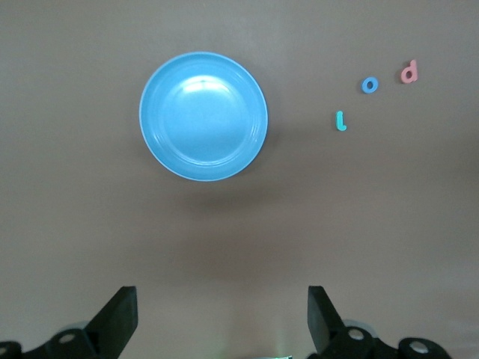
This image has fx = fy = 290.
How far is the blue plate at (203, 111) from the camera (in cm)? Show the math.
Real size ≈ 19.7 cm
Edge pixels: (203, 52), (203, 180)
Apparent size = 180 − 52 = 128 px
Depth = focal length × real size ÷ apparent size = 290 × 19.7 ÷ 128 = 44.6 cm
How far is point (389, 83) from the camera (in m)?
0.46
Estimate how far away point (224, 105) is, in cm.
46.0
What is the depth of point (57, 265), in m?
0.55
